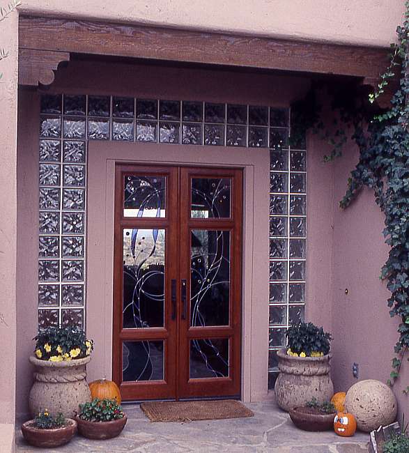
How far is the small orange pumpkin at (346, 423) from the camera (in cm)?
580.1
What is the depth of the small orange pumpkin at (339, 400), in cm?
624.2
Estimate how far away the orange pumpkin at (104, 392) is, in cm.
621.5
